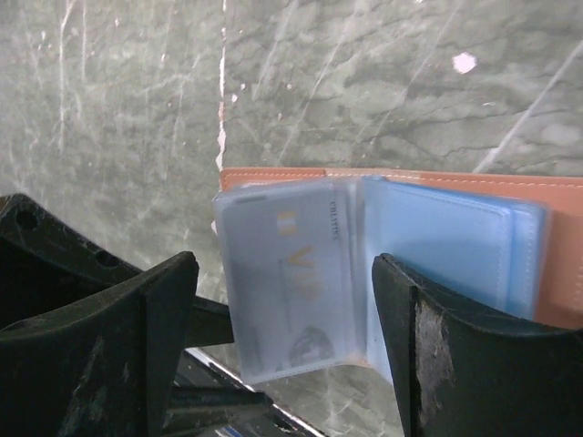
### Using depth, how far is the spot at pixel (552, 35) from the spot at pixel (412, 149) (centimetres)? A rough figure will do. Format: JSON
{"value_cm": 6}

### Camera distance of the spot at pixel (552, 35) (centimetres)? A rough figure will do. Format: JSON
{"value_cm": 11}

### Quick sanity check: the spot at pixel (464, 117) more than 30cm out from the camera? Format: JSON
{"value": false}

### Distance of the spot at pixel (425, 50) from camera < 8cm? Format: JSON
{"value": false}

### Along the viewing direction, how far away is the spot at pixel (393, 42) (centimetres)? A rough figure will do. Format: JSON
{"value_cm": 14}

### camera to the spot at pixel (221, 202) distance pls
I need it in centimetres. A rough figure will do. Format: JSON
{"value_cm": 15}

